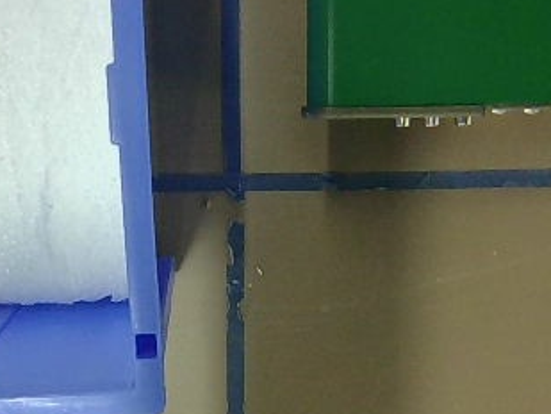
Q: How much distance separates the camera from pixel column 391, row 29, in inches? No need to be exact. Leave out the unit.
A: 15
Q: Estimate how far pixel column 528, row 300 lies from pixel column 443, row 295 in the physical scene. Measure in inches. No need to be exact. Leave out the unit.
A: 2
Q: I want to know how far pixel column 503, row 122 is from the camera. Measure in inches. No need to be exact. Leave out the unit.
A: 18
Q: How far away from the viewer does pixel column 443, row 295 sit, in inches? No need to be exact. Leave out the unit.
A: 19
